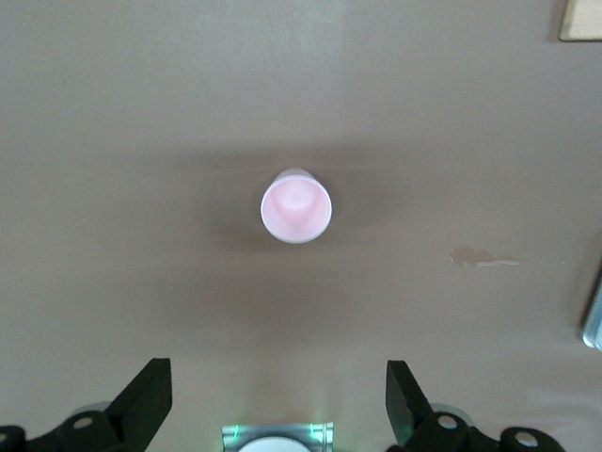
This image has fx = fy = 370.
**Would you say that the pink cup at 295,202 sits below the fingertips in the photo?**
No.

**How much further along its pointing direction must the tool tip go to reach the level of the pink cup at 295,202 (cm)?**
Approx. 31.6 centimetres.

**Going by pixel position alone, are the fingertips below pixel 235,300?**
Yes.

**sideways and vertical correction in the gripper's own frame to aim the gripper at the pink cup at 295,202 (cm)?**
Left: 0.1 centimetres / up: 7.0 centimetres.

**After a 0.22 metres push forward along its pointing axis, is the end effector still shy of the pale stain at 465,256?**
yes

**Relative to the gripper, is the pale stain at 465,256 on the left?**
no

